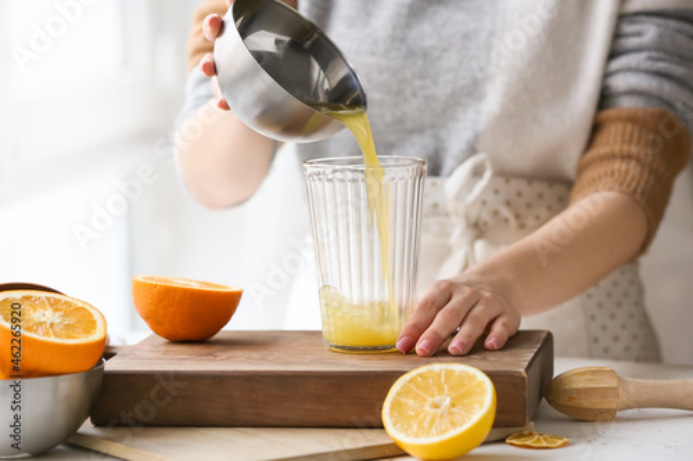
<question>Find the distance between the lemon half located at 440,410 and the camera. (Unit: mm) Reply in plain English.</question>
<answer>From the lens, the lemon half located at 440,410 is about 844 mm away.</answer>
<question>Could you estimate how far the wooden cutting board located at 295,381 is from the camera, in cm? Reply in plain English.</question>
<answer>The wooden cutting board located at 295,381 lies at roughly 89.5 cm from the camera.</answer>
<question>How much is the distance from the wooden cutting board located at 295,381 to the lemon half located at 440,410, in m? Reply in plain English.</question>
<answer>The estimated distance from the lemon half located at 440,410 to the wooden cutting board located at 295,381 is 0.103 m.</answer>
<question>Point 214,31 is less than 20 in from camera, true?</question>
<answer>Nope.</answer>
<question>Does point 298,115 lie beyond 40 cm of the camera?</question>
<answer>Yep.</answer>
